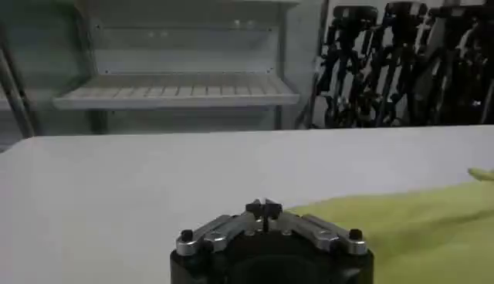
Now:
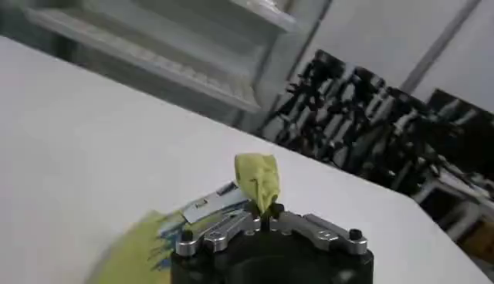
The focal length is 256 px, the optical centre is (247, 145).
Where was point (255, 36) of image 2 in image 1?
[263, 25]
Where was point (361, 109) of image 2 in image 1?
[408, 49]
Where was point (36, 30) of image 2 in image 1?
[69, 114]
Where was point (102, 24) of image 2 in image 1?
[118, 82]
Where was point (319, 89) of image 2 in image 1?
[354, 48]
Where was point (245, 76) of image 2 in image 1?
[270, 69]
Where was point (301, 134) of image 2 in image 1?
[351, 104]
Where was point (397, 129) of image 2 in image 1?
[462, 50]
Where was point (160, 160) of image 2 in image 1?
[231, 206]
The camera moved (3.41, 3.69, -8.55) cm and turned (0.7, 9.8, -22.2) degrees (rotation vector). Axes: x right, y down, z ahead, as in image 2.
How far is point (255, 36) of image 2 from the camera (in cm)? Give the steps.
Match in image 1: (263, 25)
Lens distortion: small
With the camera's turn undone = (263, 25) rotated by (-0.7, -9.8, 22.2) degrees = (263, 36)
Shift in x = 263 - 255 = 8 px, too small to triangulate
Estimated depth ~ 133.2 cm
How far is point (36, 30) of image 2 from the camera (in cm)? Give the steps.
Match in image 1: (69, 114)
Lens distortion: small
With the camera's turn undone = (69, 114) rotated by (-0.7, -9.8, 22.2) degrees = (26, 30)
Shift in x = 26 - 36 = -10 px
Pixels from centre = 26 - 247 = -221 px
Depth = (focal length * move right - pixels from centre * move ahead) / shift = (256 * 3.41 - (-221) * (-8.55)) / (-10) = (872.96 - 1889.55) / (-10) = -1016.59 / (-10) = 101.7 cm
